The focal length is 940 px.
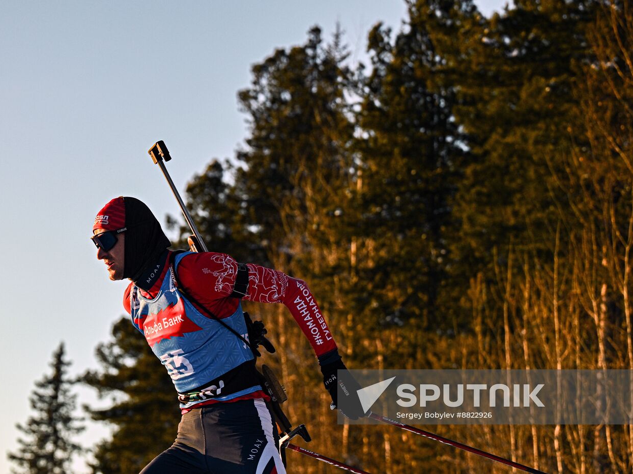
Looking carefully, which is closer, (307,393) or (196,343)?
(196,343)

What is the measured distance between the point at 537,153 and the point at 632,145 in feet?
19.5

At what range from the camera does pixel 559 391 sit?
1391 centimetres

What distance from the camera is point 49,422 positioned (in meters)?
53.6

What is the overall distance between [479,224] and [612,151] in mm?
5998

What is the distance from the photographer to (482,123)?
76.6ft

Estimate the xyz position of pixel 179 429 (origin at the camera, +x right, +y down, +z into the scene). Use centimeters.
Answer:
(-77, 107, 526)

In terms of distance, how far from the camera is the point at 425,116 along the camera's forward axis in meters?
24.7

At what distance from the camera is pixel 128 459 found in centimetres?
3631

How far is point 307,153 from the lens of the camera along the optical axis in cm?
3553

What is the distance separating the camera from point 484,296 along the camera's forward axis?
1691 cm

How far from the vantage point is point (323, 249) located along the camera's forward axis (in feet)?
91.5

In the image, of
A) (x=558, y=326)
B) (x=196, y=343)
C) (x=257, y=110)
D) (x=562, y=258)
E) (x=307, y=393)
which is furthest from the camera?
(x=257, y=110)

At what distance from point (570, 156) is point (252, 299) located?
50.9 ft

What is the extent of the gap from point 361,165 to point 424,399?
677 centimetres

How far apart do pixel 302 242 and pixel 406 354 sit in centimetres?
941

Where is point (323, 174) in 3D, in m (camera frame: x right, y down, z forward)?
(0.24, -2.21, 33.10)

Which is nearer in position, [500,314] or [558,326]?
[558,326]

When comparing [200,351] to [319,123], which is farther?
[319,123]

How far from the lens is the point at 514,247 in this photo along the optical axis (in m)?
21.2

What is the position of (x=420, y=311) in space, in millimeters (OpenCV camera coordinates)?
(2634, 1903, 23997)

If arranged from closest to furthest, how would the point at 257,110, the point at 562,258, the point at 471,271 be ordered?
the point at 562,258
the point at 471,271
the point at 257,110

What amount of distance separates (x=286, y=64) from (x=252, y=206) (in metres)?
5.85
